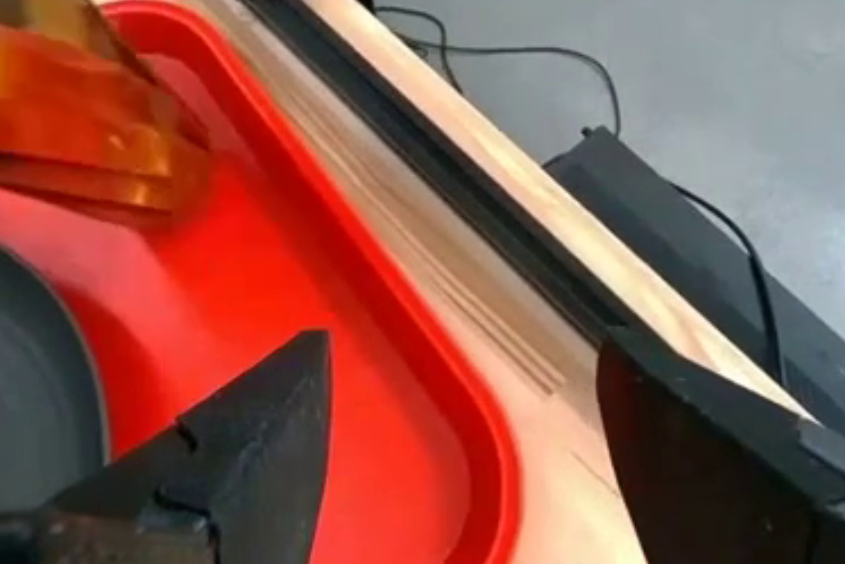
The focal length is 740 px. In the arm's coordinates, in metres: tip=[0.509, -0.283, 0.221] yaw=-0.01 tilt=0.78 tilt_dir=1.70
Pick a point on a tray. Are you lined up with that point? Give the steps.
Tray: pixel (195, 291)
Spot straight below the gripper: (497, 481)
Error right in the image ≈ -0.140 m
Error up in the image ≈ 0.089 m
Image right, in the arm's axes = (cos(yaw), sin(yaw)) = (cos(-0.01), sin(-0.01)) = (1.000, -0.010)
Image up, in the arm's axes = (-sin(yaw), cos(yaw)) = (0.010, 1.000)
Move = error right × image right + error up × image up = -0.140 × (1.000, -0.010) + 0.089 × (0.010, 1.000) = (-0.139, 0.090) m
Target = tip + move = (0.509, -0.283) + (-0.139, 0.090) = (0.370, -0.193) m
Length of the move = √((-0.139)² + 0.090²) = 0.166 m
Lined up (within 0.02 m)? 0.166 ≥ 0.02, so no
